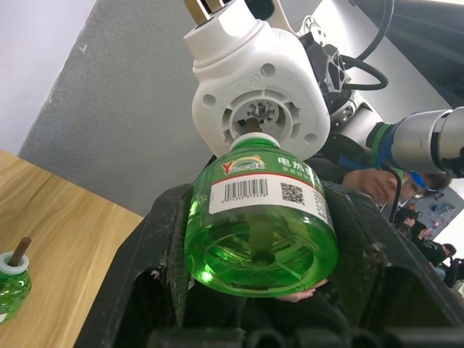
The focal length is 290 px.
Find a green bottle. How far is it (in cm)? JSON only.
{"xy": [262, 241], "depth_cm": 7.1}
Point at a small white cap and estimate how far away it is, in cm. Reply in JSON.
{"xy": [17, 271], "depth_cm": 22.6}
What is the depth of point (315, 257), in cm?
7.5
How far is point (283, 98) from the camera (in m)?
0.115
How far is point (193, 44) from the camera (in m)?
0.108
